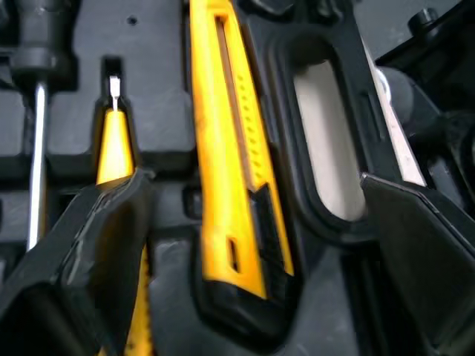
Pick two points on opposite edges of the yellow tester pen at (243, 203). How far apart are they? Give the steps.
True span ~ 12.4 cm
Edge pixels: (238, 24), (247, 334)
Span in the image = sqrt((247 - 238)**2 + (334 - 24)**2) = 310 px
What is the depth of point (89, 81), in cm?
11.7
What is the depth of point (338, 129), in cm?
13.7
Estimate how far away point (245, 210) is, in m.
0.106
